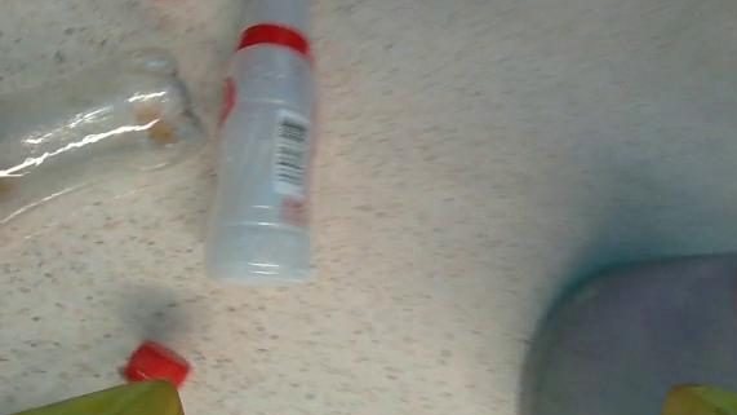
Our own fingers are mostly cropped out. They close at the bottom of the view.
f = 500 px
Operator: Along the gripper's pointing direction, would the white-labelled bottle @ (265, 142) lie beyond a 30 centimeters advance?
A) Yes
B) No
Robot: B) No
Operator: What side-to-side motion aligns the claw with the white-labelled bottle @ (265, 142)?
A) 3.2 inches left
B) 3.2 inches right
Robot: A) 3.2 inches left
